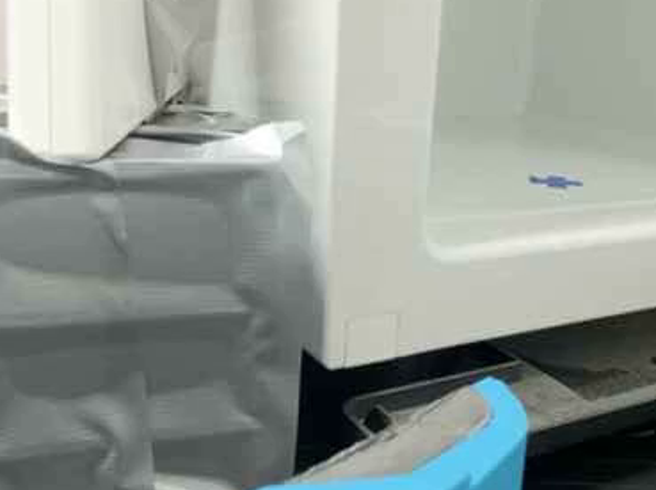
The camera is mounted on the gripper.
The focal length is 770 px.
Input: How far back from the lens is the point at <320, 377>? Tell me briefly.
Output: The point at <320, 377> lies at roughly 24.8 centimeters from the camera.
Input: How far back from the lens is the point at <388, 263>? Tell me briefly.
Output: The point at <388, 263> lies at roughly 23.6 centimeters from the camera.
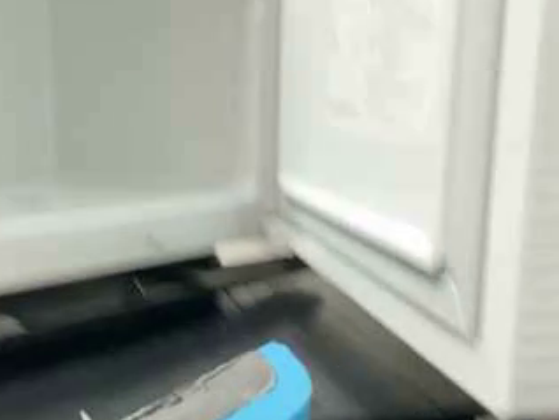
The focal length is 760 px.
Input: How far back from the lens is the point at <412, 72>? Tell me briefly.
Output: The point at <412, 72> lies at roughly 32.9 centimeters from the camera.
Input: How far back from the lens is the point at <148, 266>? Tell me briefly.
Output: The point at <148, 266> lies at roughly 50.7 centimeters from the camera.
